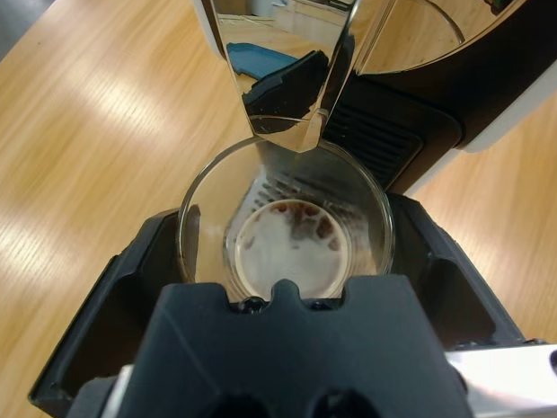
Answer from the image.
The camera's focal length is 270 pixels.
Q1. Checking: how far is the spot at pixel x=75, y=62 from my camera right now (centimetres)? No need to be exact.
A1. 26 centimetres

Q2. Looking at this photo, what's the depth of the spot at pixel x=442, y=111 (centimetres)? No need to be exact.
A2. 7 centimetres

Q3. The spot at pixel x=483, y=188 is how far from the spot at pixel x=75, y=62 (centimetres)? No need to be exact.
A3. 37 centimetres

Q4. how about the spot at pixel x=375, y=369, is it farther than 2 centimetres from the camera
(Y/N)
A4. Y

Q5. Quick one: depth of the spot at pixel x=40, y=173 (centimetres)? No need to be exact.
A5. 23 centimetres

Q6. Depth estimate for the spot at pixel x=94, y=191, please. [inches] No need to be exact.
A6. 9 inches

